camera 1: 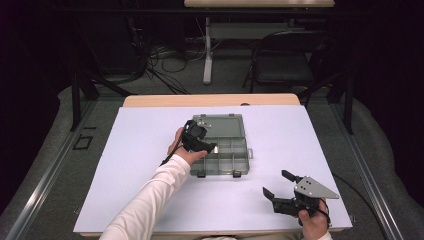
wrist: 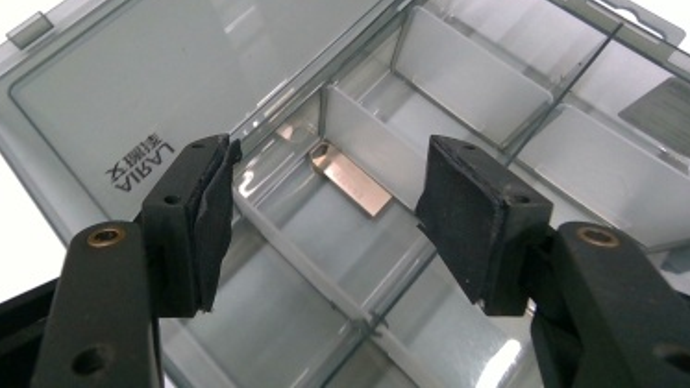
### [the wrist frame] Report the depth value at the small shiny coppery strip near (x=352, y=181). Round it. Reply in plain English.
Approximately 7 inches.

